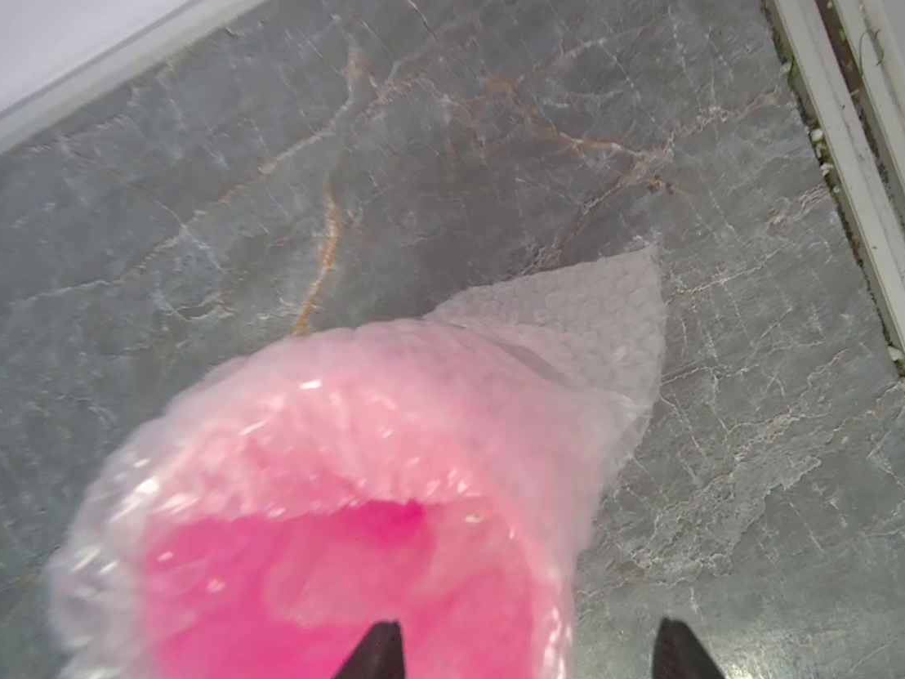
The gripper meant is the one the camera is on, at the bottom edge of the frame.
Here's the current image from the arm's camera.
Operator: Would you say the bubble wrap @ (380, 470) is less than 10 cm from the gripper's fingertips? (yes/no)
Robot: yes
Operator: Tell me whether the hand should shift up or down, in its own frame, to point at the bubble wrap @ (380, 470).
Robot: up
